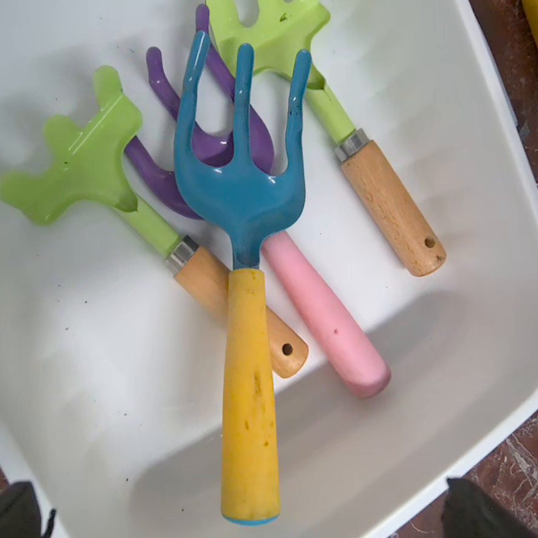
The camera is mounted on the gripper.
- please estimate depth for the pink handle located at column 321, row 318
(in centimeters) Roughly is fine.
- About 22 centimeters
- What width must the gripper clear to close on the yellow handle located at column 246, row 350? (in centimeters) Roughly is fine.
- About 2 centimeters
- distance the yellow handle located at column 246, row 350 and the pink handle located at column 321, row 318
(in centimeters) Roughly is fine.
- About 5 centimeters
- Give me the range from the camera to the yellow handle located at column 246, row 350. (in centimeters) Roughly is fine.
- About 18 centimeters
